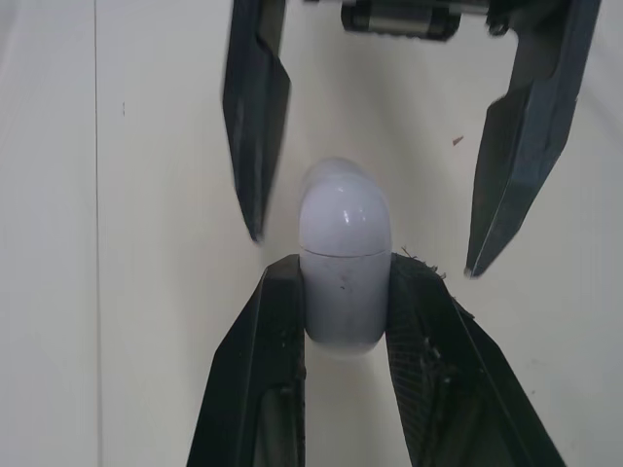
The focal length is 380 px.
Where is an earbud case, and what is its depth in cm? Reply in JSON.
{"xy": [340, 281], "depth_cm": 7.6}
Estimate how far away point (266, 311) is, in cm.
7.0
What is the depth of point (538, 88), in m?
0.088
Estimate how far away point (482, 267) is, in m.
0.101
